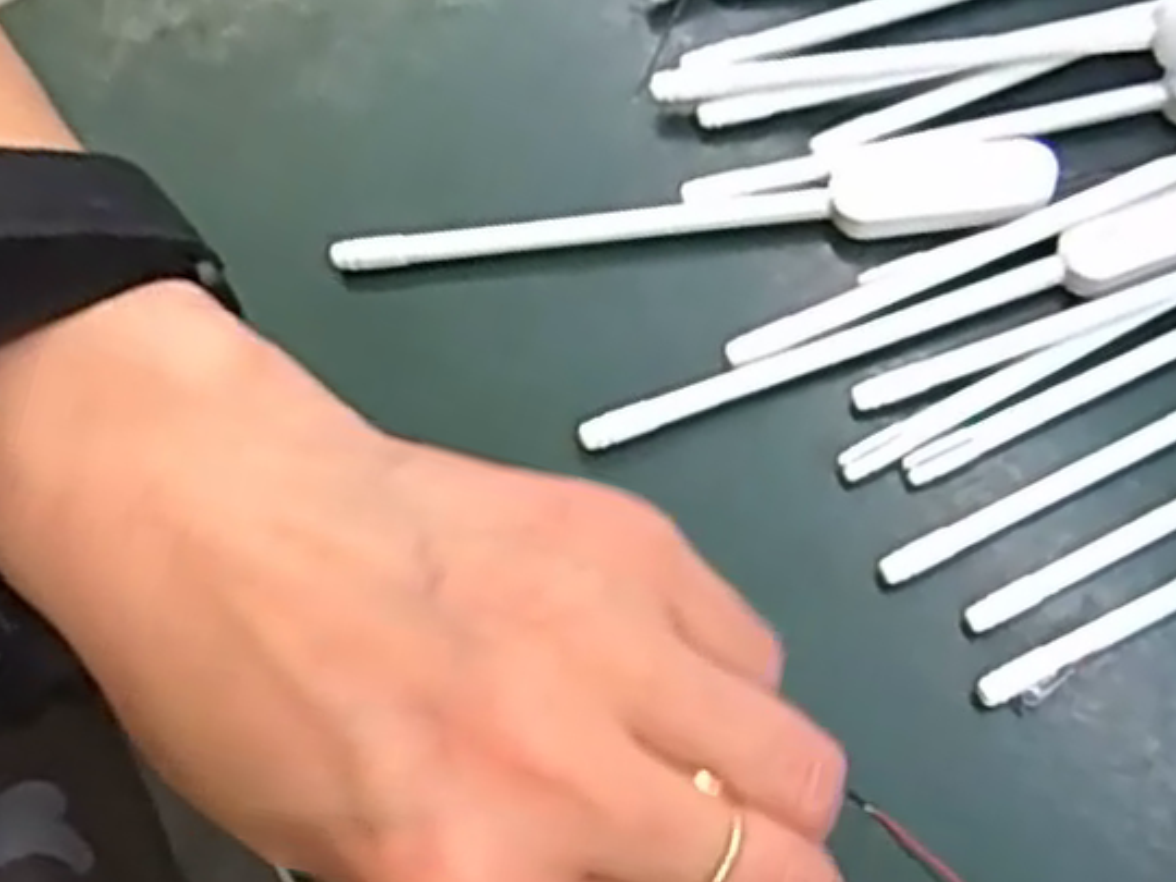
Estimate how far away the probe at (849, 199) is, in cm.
29.4
